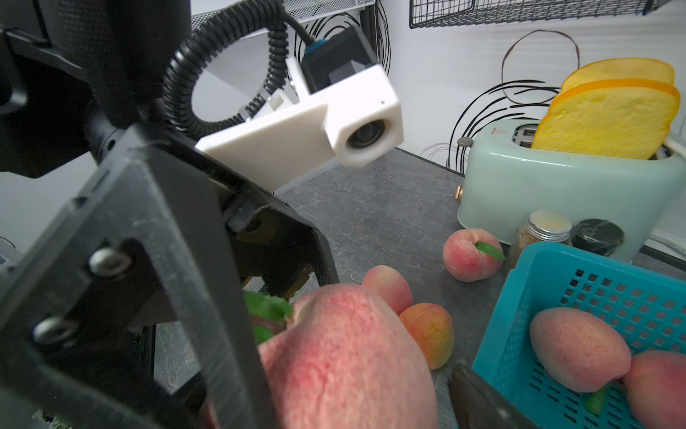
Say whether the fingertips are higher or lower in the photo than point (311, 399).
higher
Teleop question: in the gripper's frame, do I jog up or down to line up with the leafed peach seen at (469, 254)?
down
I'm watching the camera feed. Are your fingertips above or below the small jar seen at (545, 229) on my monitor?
below
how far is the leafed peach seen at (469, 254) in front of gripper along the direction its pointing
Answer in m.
roughly 0.219 m
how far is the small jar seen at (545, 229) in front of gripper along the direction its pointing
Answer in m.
roughly 0.187 m
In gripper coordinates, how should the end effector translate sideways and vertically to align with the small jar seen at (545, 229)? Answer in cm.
24.8 cm to the right and 5.6 cm down
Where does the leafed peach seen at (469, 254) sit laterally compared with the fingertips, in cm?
18.7 cm to the right
